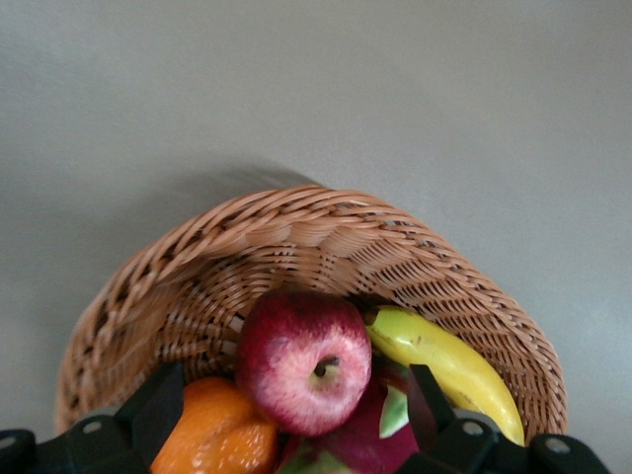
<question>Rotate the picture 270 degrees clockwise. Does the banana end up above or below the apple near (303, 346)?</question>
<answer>Above</answer>
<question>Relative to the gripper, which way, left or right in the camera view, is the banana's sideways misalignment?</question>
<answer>Right</answer>
